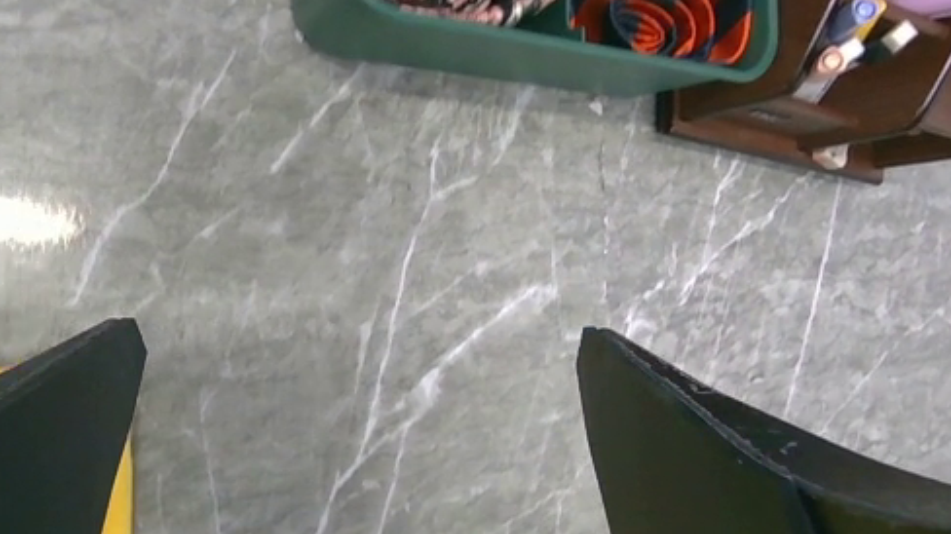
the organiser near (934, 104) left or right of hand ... Right.
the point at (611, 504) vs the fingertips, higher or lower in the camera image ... Lower.
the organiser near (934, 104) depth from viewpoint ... 411 millimetres.
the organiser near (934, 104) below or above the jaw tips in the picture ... Above.
